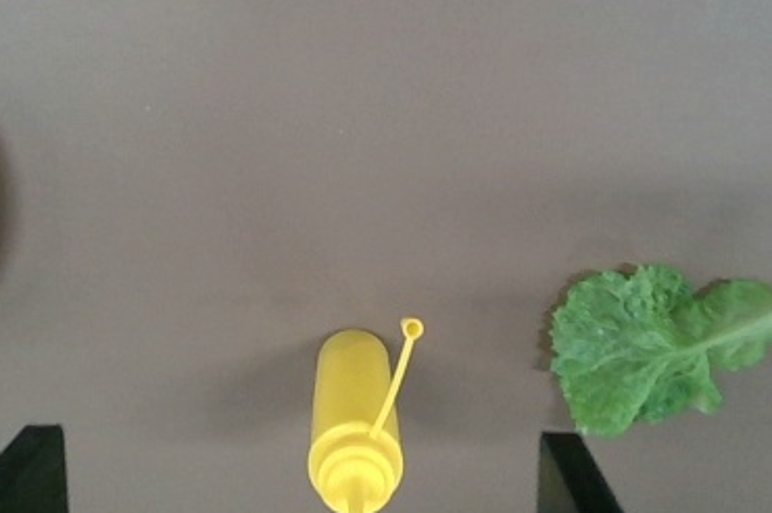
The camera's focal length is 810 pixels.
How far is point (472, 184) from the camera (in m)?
0.528
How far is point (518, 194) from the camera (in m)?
0.530
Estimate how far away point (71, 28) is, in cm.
50.4
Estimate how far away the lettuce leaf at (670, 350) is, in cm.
53.0
